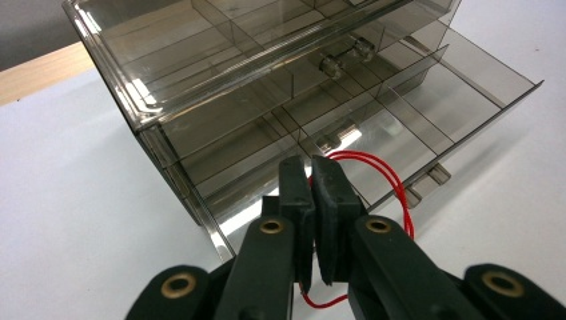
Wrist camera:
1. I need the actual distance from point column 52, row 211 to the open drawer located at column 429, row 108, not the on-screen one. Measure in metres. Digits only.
0.321
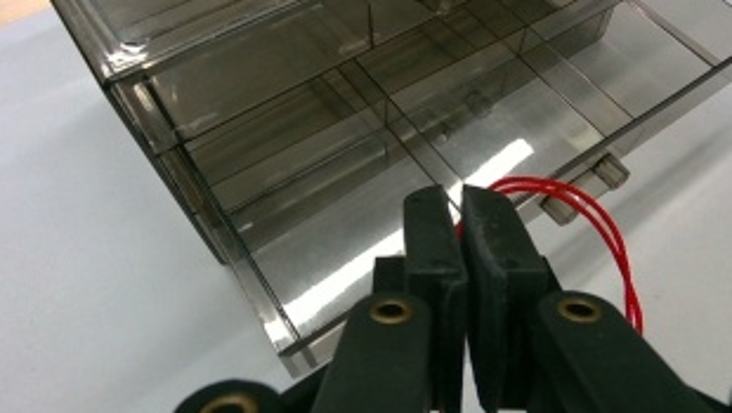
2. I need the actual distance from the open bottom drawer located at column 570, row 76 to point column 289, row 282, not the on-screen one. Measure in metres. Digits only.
0.182
